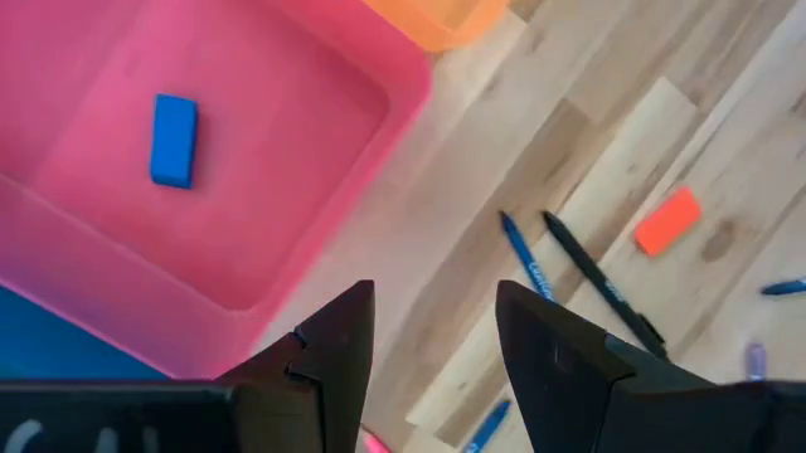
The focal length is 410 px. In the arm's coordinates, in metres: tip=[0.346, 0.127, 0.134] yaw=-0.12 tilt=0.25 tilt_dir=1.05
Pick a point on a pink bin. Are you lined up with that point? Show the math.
Pink bin: pixel (272, 150)
Going straight down, the gripper lands at: (400, 233)
Offset right in the image ≈ -0.075 m
Offset up in the image ≈ 0.051 m
Image right, in the arm's axes = (cos(yaw), sin(yaw)) = (cos(-0.12), sin(-0.12)) = (0.993, -0.120)
Image up, in the arm's axes = (-sin(yaw), cos(yaw)) = (0.120, 0.993)
Move = offset right * image right + offset up * image up = -0.075 * (0.993, -0.120) + 0.051 * (0.120, 0.993) = (-0.068, 0.060) m
New position = tip + move = (0.346, 0.127) + (-0.068, 0.060) = (0.278, 0.187) m
Length of the move = sqrt((-0.068)^2 + 0.060^2) = 0.091 m
Lined up (within 0.02 m)? 0.091 >= 0.02, so no
